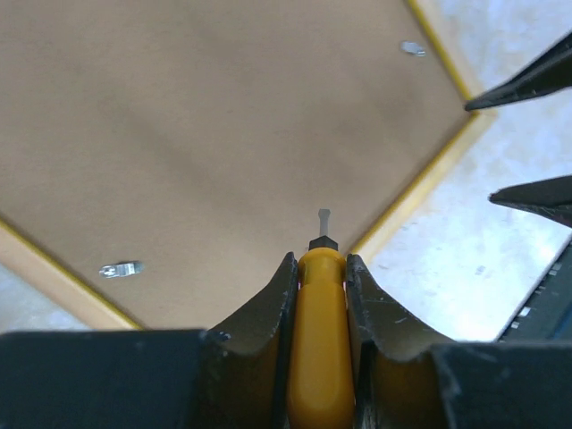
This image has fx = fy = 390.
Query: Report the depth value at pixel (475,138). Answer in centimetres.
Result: roughly 32.7 centimetres
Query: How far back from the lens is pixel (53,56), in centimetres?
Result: roughly 23.1 centimetres
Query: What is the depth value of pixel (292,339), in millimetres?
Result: roughly 103 millimetres
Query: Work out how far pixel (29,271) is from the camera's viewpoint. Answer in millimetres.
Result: roughly 242 millimetres
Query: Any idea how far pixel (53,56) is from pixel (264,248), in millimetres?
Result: roughly 171 millimetres
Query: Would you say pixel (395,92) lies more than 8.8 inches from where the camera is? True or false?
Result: true
